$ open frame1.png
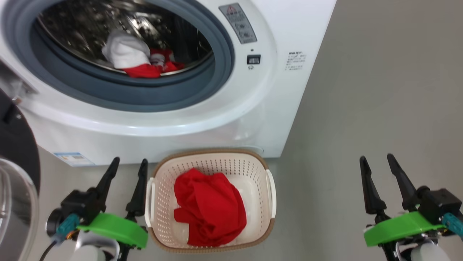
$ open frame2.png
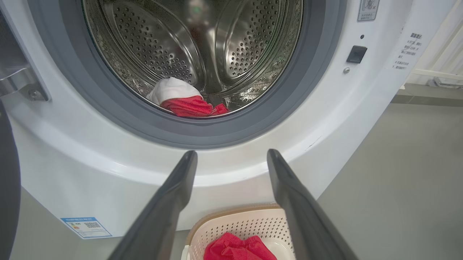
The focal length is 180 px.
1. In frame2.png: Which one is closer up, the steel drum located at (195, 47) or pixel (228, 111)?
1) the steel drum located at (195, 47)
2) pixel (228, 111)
2
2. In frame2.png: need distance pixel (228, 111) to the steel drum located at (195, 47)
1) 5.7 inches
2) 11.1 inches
2
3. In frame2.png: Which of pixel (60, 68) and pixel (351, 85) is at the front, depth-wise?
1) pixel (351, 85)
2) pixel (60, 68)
2
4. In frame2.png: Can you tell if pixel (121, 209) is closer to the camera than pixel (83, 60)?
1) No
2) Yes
1
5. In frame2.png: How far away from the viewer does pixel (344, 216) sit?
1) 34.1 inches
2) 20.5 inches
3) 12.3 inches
2
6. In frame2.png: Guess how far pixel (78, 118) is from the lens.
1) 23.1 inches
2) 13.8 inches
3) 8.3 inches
3
